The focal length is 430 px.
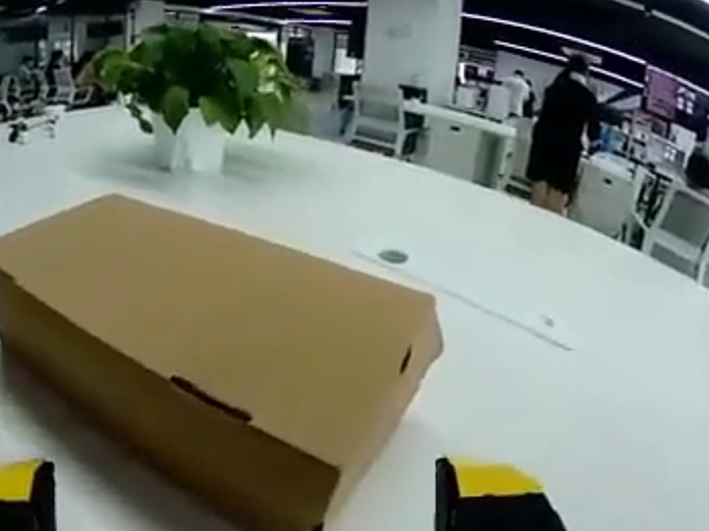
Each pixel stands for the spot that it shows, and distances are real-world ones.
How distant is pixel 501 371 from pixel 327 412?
250 millimetres

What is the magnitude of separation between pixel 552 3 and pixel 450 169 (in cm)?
397.2

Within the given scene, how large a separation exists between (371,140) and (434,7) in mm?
2800

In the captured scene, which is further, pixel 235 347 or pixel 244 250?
pixel 244 250

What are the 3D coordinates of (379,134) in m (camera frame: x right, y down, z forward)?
(0.240, -1.053, 3.381)

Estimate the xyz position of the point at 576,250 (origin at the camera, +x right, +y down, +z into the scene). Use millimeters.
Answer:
(428, -31, 735)

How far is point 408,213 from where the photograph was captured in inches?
28.05

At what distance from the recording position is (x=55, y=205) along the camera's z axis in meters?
0.532

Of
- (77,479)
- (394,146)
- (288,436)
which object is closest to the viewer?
(288,436)

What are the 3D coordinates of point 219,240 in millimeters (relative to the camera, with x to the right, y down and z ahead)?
(-94, -18, 290)

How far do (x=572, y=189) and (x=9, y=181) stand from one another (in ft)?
9.455

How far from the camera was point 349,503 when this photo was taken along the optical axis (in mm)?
223

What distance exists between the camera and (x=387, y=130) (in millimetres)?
3332

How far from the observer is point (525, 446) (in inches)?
11.33

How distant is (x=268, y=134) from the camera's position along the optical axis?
1.180 m

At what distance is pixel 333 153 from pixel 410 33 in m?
4.845

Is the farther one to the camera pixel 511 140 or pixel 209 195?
pixel 511 140

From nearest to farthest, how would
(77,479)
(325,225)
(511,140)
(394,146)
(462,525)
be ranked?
(462,525)
(77,479)
(325,225)
(511,140)
(394,146)

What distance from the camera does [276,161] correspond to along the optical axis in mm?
908

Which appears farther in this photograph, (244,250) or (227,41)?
(227,41)

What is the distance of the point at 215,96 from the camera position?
2.147ft

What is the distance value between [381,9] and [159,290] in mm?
5936

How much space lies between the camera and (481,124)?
116.89 inches
